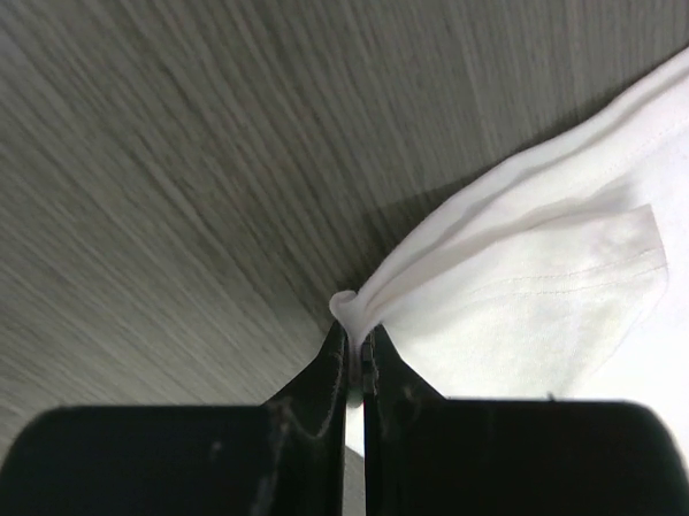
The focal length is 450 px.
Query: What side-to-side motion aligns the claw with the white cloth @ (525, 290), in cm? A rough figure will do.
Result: My estimate is 6 centimeters to the right.
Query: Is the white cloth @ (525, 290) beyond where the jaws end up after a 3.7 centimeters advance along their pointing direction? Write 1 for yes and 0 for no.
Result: 0
